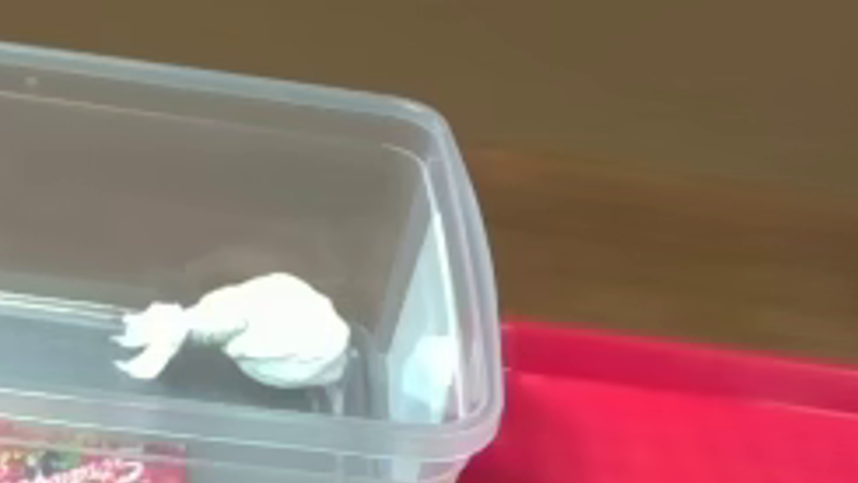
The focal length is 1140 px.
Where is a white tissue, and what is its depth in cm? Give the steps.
Location: (267, 316)
Opposite edges: (124, 330), (348, 330)
Size in pixels = 348 − 124 = 224 px
Real size ≈ 7.9 cm
Distance = focal length × real size / size in pixels = 1140 × 7.9 / 224 = 40.2 cm
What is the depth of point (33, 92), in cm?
38.1
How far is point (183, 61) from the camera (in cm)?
60.6
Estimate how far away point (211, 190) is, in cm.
40.3
